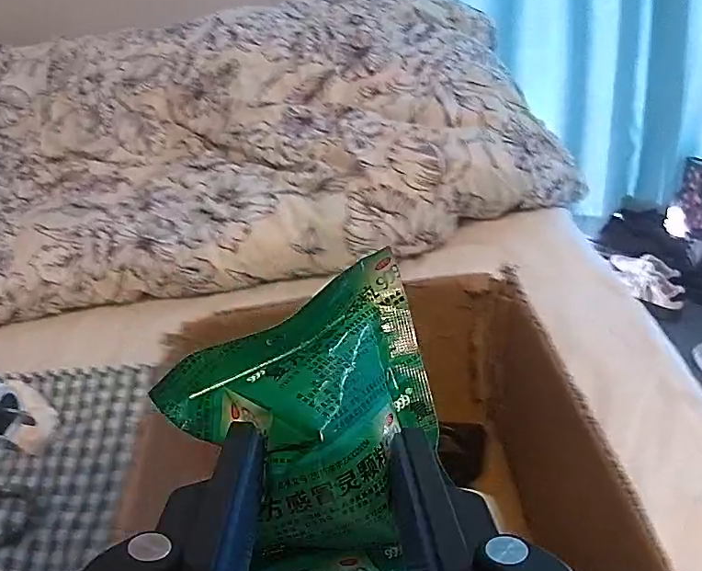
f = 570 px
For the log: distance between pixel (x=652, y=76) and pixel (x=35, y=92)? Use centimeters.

163 centimeters

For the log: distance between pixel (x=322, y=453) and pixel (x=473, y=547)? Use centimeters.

4 centimeters

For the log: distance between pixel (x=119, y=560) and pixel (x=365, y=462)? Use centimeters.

6 centimeters

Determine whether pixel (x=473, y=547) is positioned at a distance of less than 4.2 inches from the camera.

yes

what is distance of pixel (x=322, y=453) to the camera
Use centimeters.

11 centimeters

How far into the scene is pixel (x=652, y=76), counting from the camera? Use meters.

1.46 meters

